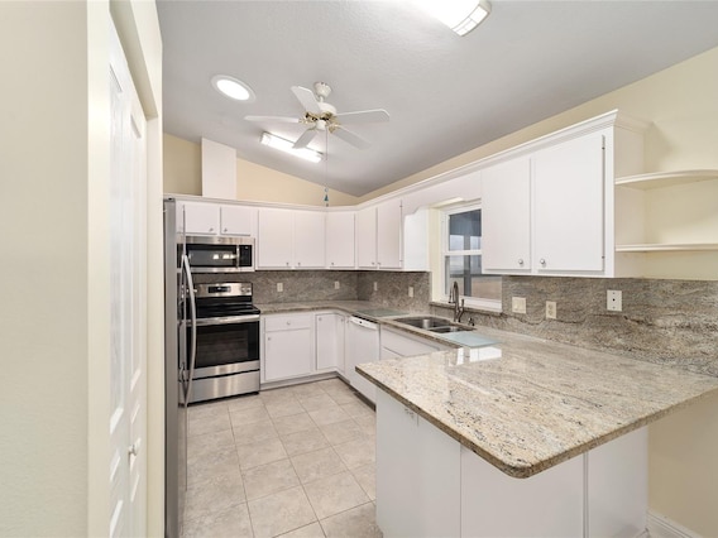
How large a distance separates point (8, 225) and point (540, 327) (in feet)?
8.39

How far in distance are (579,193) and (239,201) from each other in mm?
3337

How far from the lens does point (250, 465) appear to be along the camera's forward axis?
2.34 metres

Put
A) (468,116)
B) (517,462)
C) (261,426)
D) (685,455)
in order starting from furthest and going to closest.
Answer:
(261,426), (468,116), (685,455), (517,462)

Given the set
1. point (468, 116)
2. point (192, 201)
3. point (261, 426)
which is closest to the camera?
point (468, 116)

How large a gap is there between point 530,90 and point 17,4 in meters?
2.24

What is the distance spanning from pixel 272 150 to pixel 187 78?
4.13 ft

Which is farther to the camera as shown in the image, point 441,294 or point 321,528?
point 441,294

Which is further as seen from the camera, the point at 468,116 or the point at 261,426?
the point at 261,426

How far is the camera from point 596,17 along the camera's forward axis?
143cm

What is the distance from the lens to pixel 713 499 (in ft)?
4.93

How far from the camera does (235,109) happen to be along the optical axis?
10.0 feet

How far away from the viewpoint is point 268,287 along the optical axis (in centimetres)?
435

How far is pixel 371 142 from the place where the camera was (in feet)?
9.98

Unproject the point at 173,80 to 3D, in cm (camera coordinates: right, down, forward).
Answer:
(-148, -151, 271)

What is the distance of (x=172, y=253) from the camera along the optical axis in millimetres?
1535

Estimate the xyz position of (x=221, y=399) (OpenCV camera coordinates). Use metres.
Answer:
(-1.41, 1.36, 3.49)

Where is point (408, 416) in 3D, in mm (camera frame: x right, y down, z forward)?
(222, 647, 1451)

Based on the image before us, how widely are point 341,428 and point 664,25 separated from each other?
3.19 meters

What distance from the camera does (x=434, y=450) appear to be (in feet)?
4.28

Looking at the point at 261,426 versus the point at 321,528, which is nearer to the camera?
the point at 321,528

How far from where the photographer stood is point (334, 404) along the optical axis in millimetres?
3325

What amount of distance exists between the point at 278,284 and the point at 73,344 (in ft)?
12.9
